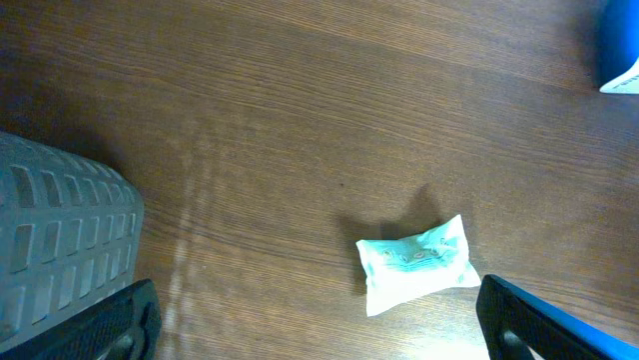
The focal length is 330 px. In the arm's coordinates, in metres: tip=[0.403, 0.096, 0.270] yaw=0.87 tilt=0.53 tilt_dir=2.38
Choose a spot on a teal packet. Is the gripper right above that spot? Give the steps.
Teal packet: at (417, 265)
Where the gripper would land: (310, 227)
Gap right in the picture ≈ 0.113 m
Gap up in the picture ≈ -0.036 m
Picture right, in the arm's axes = (cos(yaw), sin(yaw)) = (cos(0.87), sin(0.87)) = (0.645, 0.764)
Picture up, in the arm's axes = (-sin(yaw), cos(yaw)) = (-0.764, 0.645)
Move = gap right · picture right + gap up · picture up = 0.113 · (0.645, 0.764) + (-0.036) · (-0.764, 0.645) = (0.100, 0.063) m
New position = tip + move = (0.403, 0.096) + (0.100, 0.063) = (0.503, 0.159) m
Distance to move = √(0.100² + 0.063²) = 0.118 m
Lined up (within 0.02 m)? 0.118 ≥ 0.02, so no
